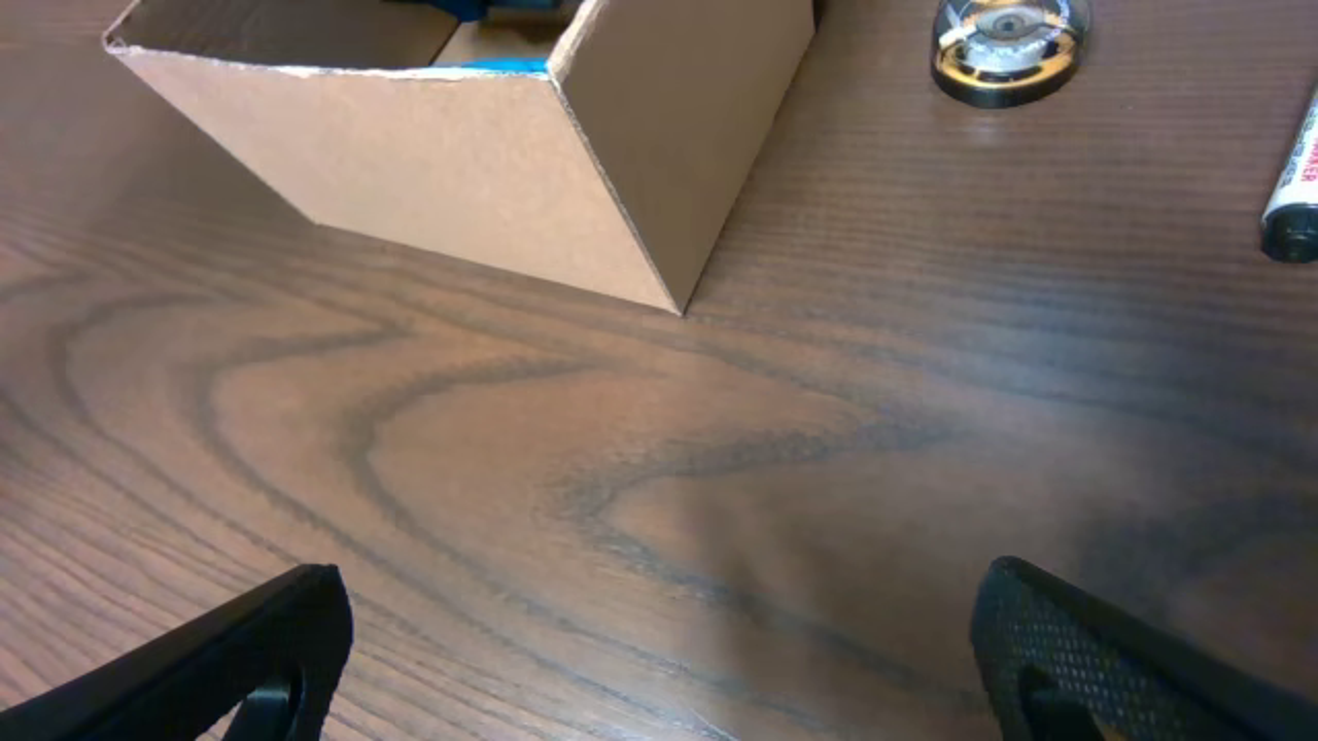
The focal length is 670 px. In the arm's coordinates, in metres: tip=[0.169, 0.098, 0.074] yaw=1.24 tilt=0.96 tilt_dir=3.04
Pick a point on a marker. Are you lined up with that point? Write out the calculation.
Marker: pixel (1292, 206)
Going straight down, the gripper lands at: (761, 664)
Error right in the picture: about 0.142 m
Error up in the picture: about 0.101 m
Picture right, in the arm's axes = (cos(yaw), sin(yaw)) = (cos(1.24), sin(1.24)) = (0.325, 0.946)
Picture up, in the arm's axes = (-sin(yaw), cos(yaw)) = (-0.946, 0.325)
Move = error right * picture right + error up * picture up = 0.142 * (0.325, 0.946) + 0.101 * (-0.946, 0.325) = (-0.049, 0.167) m
Goal = tip + move = (0.169, 0.098) + (-0.049, 0.167) = (0.120, 0.265) m
Distance to move = sqrt((-0.049)^2 + 0.167^2) = 0.174 m
Lined up (within 0.02 m)? 0.174 >= 0.02, so no
